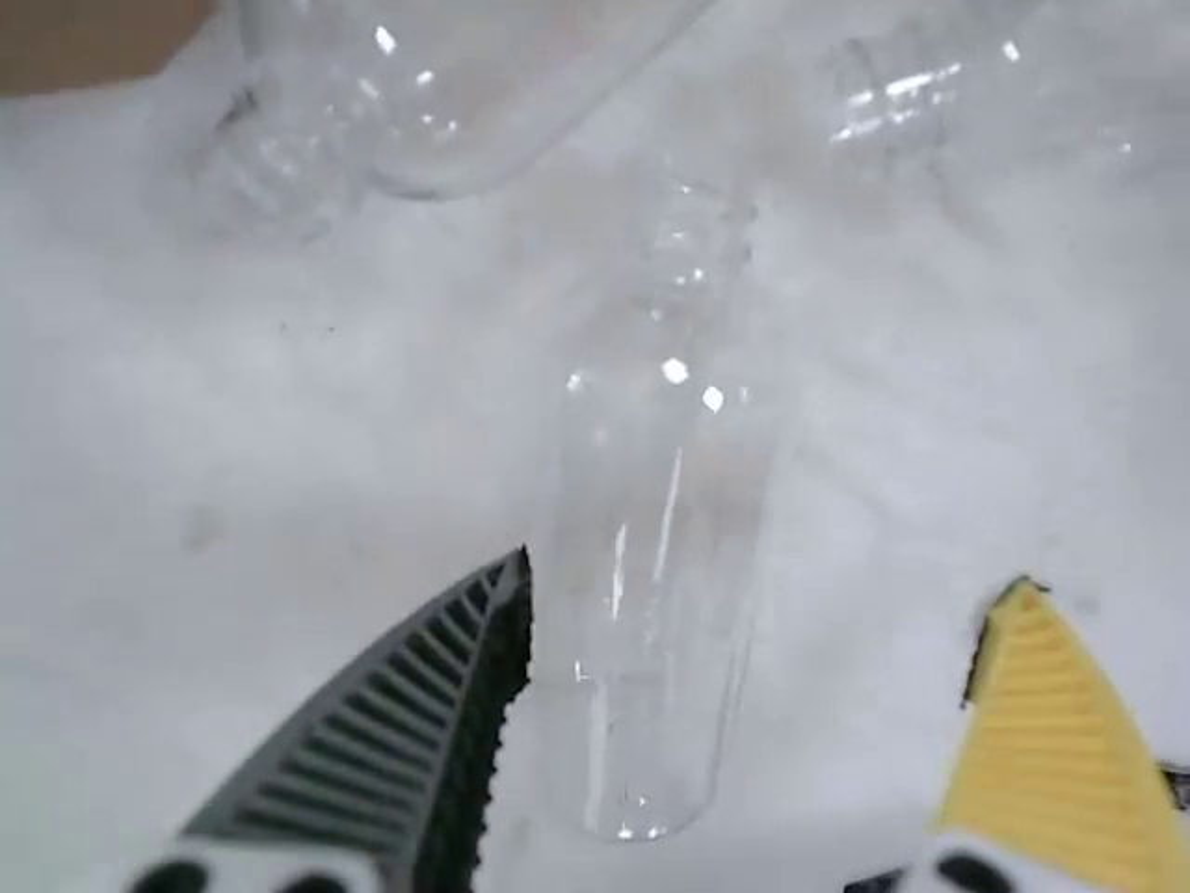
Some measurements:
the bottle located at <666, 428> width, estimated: 43 mm
